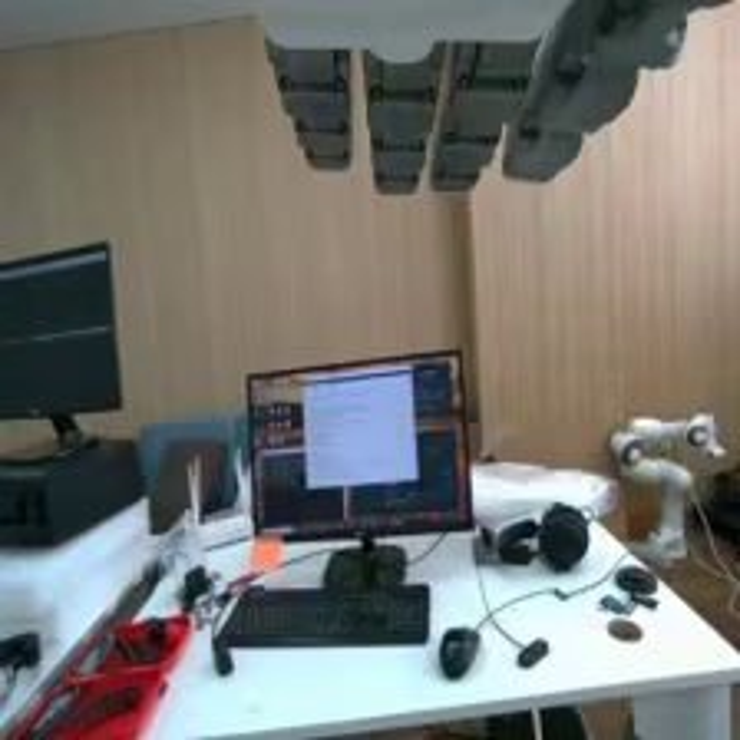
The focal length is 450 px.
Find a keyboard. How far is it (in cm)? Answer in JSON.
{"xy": [328, 616], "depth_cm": 95.4}
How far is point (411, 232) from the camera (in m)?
2.693
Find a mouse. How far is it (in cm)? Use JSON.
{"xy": [460, 652], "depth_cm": 78.9}
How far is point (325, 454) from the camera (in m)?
1.112
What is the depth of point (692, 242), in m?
2.616
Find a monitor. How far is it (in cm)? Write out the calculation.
Location: (361, 447)
Edge pixels: (253, 459), (464, 441)
Apparent size = √((464 - 253)² + (459 - 441)²) = 212 px
Actual size ≈ 52.1 cm
Distance from the camera = focal length · actual size / apparent size = 450 · 52.1 / 212 = 110.6 cm
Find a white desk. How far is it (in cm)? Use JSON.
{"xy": [543, 662], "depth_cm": 78.9}
